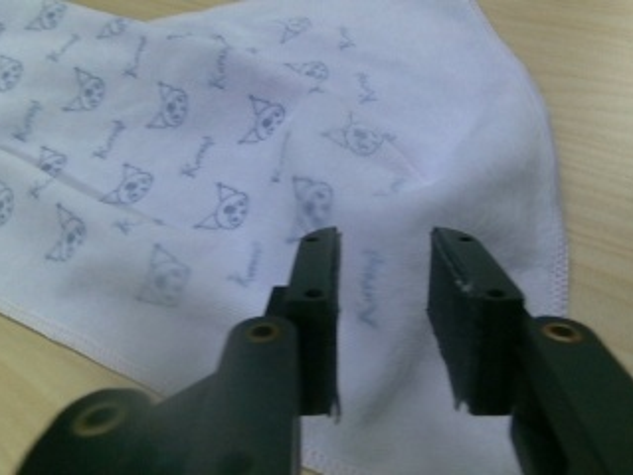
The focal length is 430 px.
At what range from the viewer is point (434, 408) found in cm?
14.2

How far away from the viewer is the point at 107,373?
185 mm

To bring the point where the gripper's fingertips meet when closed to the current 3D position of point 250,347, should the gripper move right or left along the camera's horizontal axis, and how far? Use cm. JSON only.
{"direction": "left", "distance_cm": 2.7}

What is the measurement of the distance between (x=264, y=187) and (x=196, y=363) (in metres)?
0.09

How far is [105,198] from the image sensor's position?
22.6 centimetres

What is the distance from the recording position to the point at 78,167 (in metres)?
0.24

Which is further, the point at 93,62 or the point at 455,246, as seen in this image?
the point at 93,62

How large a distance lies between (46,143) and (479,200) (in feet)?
0.77

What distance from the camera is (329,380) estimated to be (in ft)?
0.26

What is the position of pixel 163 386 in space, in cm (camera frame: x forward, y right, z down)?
(17.1, -5.9, 5.8)

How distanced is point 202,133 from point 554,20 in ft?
0.73

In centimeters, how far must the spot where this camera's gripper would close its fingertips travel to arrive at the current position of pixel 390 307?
5.8

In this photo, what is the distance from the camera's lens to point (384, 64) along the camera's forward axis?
0.24 m

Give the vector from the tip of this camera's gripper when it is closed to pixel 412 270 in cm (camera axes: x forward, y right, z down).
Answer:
(5.7, 2.1, 0.7)

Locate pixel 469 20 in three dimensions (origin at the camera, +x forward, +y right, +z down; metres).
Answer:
(0.250, 0.092, -0.130)

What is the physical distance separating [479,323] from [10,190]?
0.825 feet

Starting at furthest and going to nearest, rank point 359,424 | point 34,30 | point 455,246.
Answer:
point 34,30, point 359,424, point 455,246

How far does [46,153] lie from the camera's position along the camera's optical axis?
0.811 feet

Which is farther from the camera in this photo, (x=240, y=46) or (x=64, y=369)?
(x=240, y=46)

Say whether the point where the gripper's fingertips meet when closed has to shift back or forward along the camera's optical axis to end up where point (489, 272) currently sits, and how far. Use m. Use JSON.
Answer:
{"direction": "back", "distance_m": 0.030}

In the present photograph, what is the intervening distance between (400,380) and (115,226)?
0.492 ft

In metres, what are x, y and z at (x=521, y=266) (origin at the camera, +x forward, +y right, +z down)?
(0.167, 0.083, 0.012)

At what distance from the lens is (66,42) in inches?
11.25

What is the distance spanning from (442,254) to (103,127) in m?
0.23

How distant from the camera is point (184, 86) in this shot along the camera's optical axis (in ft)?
0.82

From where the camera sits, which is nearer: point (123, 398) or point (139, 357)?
point (123, 398)

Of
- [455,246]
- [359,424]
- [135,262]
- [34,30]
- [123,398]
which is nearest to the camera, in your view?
[123,398]
